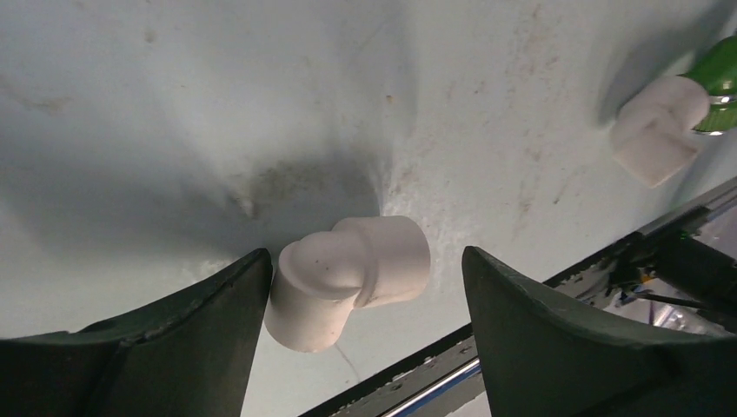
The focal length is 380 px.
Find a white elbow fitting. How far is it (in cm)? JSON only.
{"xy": [356, 267], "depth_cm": 13.3}
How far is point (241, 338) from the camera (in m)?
0.118
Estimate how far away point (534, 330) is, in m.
0.085
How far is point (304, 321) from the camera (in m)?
0.134
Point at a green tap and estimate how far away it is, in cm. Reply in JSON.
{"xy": [713, 73], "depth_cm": 23.7}
